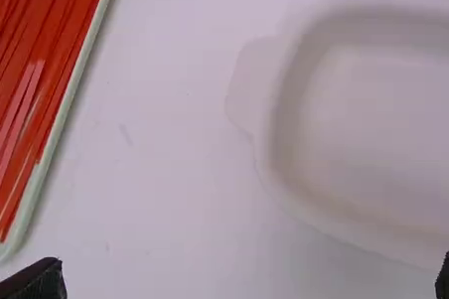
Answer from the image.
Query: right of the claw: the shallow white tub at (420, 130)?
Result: yes
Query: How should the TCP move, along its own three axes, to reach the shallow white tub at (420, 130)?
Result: 10.5 cm right; 3.2 cm down; 15.2 cm forward
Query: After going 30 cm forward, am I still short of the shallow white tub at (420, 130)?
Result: no
